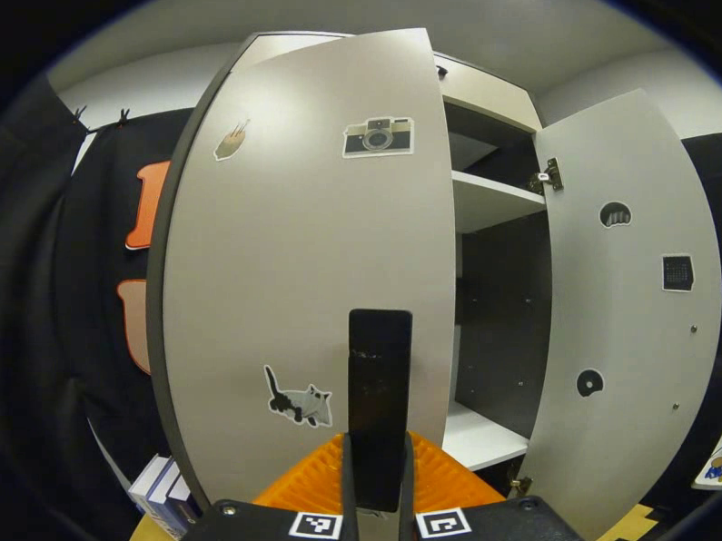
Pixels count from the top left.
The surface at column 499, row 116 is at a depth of 39 cm.
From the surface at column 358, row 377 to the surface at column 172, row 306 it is 20 cm.
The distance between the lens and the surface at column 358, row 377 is 13 cm.
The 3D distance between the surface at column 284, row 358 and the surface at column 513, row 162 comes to 53 cm.
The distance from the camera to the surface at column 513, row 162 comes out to 46 cm.
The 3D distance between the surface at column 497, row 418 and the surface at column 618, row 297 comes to 37 cm.
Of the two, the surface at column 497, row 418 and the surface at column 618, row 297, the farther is the surface at column 497, row 418.
